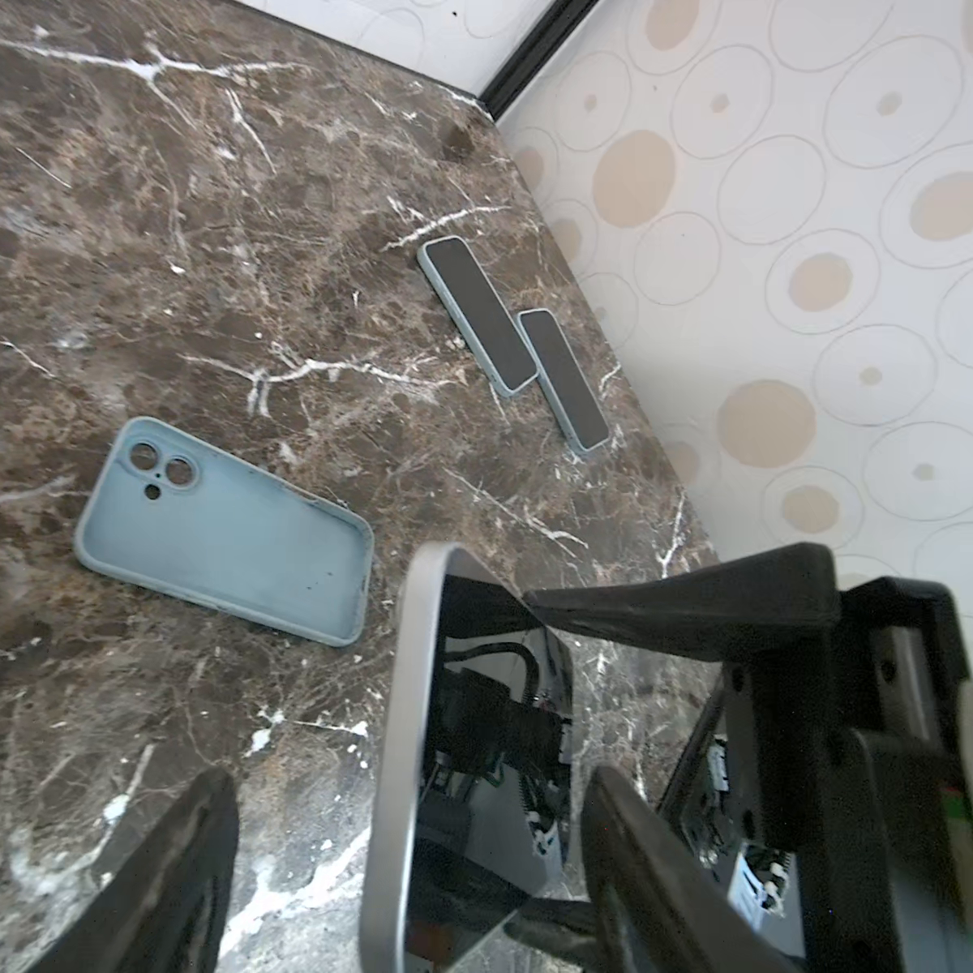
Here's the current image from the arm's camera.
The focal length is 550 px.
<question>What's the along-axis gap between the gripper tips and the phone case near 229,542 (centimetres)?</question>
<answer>Something like 18.1 cm.</answer>
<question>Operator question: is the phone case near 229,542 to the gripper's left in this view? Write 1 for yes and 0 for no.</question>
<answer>1</answer>
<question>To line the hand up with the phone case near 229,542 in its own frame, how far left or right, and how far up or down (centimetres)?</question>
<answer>Move 9.0 cm to the left and 6.4 cm down.</answer>
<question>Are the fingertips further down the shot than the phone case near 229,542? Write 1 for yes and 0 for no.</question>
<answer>1.</answer>
